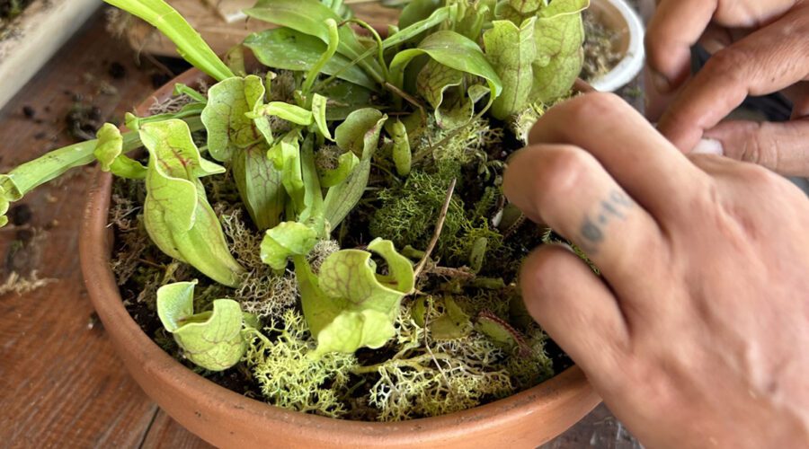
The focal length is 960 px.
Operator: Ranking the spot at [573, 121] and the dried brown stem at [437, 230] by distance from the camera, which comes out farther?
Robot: The dried brown stem at [437, 230] lies farther out.
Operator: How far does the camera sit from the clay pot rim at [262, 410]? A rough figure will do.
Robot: 40 centimetres from the camera.
